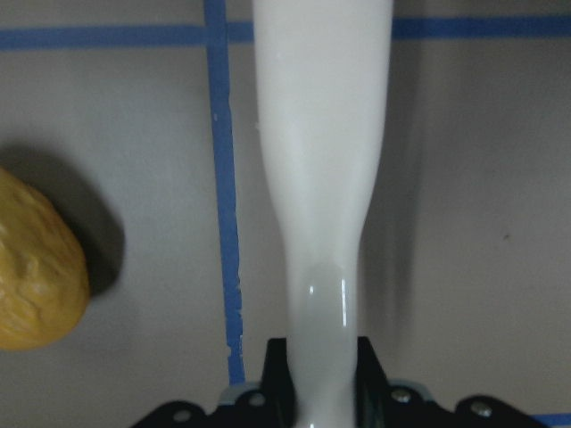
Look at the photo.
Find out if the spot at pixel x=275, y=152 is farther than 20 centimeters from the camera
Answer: No
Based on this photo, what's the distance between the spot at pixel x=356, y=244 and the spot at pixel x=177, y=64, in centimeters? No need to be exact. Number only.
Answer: 13
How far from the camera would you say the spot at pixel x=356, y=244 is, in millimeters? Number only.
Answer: 135
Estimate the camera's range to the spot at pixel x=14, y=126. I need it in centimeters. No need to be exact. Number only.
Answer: 20
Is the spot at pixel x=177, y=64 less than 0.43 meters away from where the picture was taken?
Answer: Yes
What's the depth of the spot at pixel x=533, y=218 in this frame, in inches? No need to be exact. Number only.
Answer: 9
